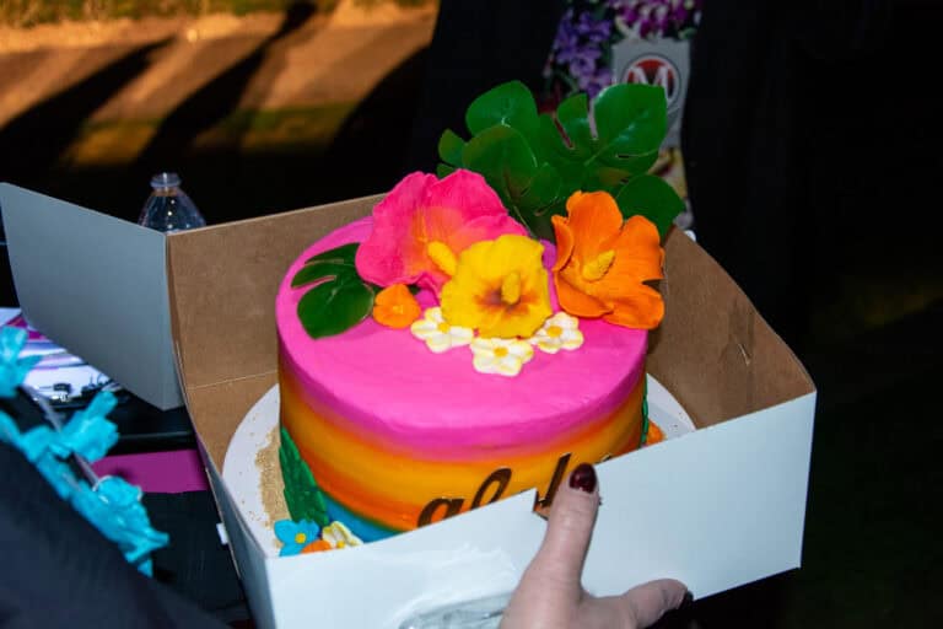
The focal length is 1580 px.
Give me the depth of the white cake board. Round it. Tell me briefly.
About 93 centimeters from the camera.
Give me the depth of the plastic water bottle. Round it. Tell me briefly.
About 117 centimeters from the camera.
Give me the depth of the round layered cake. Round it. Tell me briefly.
About 79 centimeters from the camera.
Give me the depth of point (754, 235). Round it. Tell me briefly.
About 132 centimeters from the camera.
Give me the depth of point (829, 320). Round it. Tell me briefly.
About 175 centimeters from the camera.
